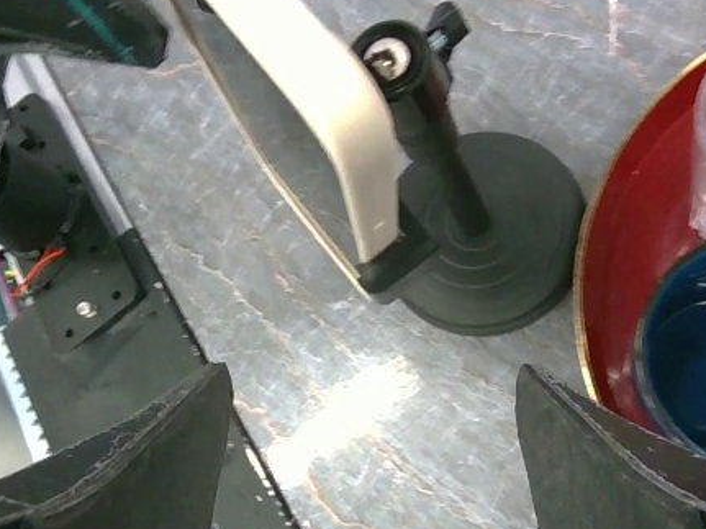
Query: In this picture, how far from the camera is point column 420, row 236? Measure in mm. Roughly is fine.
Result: 170
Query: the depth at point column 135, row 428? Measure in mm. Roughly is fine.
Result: 105
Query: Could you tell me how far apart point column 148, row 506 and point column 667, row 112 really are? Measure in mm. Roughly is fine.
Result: 312
